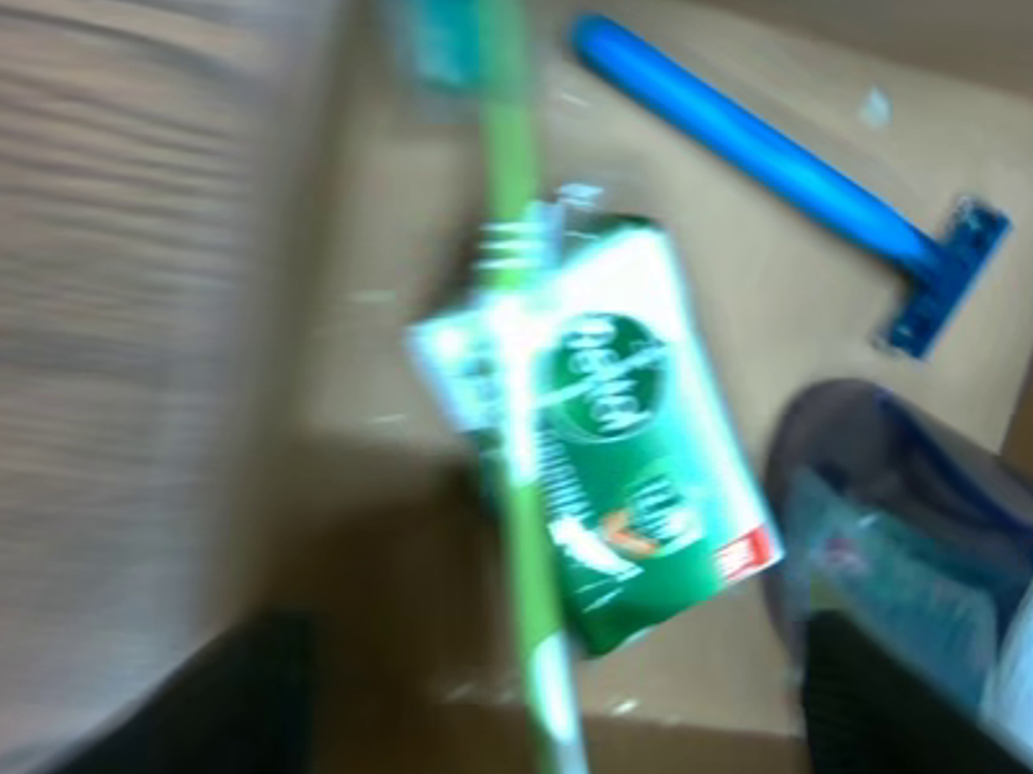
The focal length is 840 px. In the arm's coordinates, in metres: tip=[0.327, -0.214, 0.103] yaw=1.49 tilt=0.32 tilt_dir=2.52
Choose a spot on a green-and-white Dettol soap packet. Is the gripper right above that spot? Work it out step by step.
Green-and-white Dettol soap packet: pixel (661, 531)
Spot straight below the gripper: (494, 435)
Offset right in the image ≈ 0.036 m
Offset up in the image ≈ -0.022 m
Image right, in the arm's axes = (cos(yaw), sin(yaw)) = (cos(1.49), sin(1.49)) = (0.081, 0.997)
Image up, in the arm's axes = (-sin(yaw), cos(yaw)) = (-0.997, 0.081)
Move = offset right × image right + offset up × image up = 0.036 × (0.081, 0.997) + (-0.022) × (-0.997, 0.081) = (0.025, 0.034) m
Target = tip + move = (0.327, -0.214) + (0.025, 0.034) = (0.352, -0.180) m
Length of the move = √(0.025² + 0.034²) = 0.042 m
Lined up (within 0.02 m)? 0.042 ≥ 0.02, so no
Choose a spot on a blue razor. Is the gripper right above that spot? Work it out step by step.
Blue razor: pixel (943, 262)
Spot straight below the gripper: (494, 435)
Offset right in the image ≈ 0.114 m
Offset up in the image ≈ 0.033 m
Image right, in the arm's axes = (cos(yaw), sin(yaw)) = (cos(1.49), sin(1.49)) = (0.081, 0.997)
Image up, in the arm's axes = (-sin(yaw), cos(yaw)) = (-0.997, 0.081)
Move = offset right × image right + offset up × image up = 0.114 × (0.081, 0.997) + 0.033 × (-0.997, 0.081) = (-0.024, 0.116) m
Target = tip + move = (0.327, -0.214) + (-0.024, 0.116) = (0.303, -0.098) m
Length of the move = √((-0.024)² + 0.116²) = 0.118 m
Lined up (within 0.02 m)? 0.118 ≥ 0.02, so no
